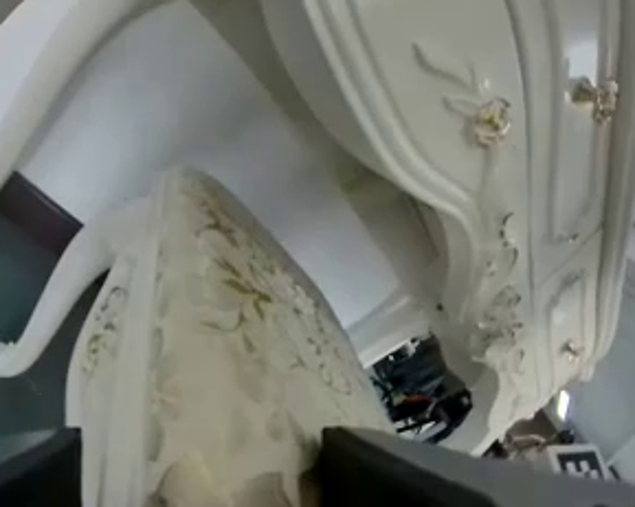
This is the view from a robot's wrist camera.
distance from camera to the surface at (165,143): 21.2 inches
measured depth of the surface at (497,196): 8.4 inches
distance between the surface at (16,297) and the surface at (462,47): 26.5 inches
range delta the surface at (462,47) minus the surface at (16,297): -11.3 inches
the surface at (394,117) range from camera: 5.7 inches
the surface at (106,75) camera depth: 17.3 inches
